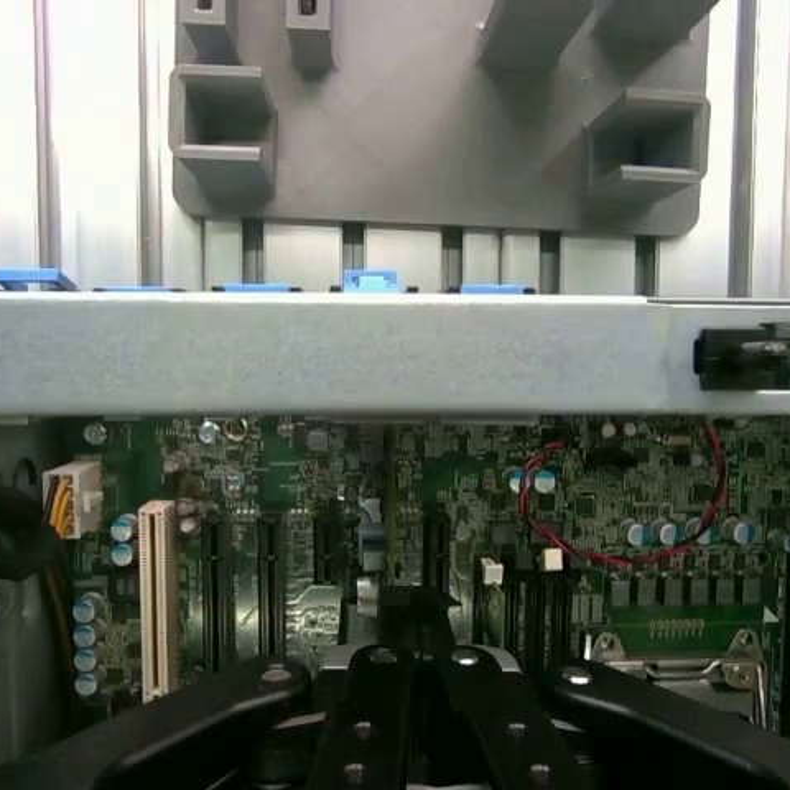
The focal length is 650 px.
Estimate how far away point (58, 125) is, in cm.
25.1
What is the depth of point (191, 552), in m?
0.240
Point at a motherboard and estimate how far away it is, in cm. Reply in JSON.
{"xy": [278, 519], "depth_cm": 23.9}
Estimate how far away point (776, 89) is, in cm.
26.5
